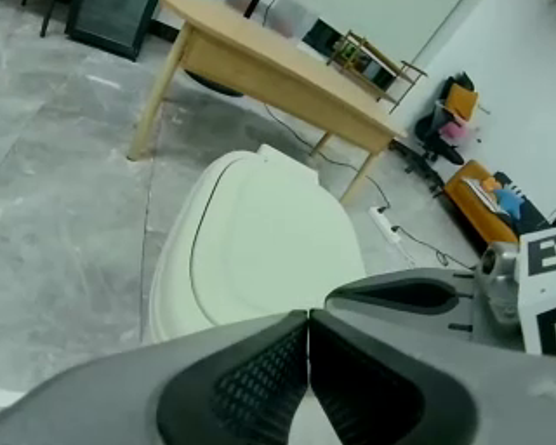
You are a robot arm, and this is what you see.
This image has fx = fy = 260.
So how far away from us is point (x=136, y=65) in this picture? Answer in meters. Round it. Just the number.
1.07
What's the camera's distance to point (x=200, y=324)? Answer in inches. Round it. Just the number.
7
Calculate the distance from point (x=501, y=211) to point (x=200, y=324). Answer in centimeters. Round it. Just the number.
259
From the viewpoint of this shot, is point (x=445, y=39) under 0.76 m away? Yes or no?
No.
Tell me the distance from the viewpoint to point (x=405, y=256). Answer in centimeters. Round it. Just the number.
126
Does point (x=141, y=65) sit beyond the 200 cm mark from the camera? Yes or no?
No.
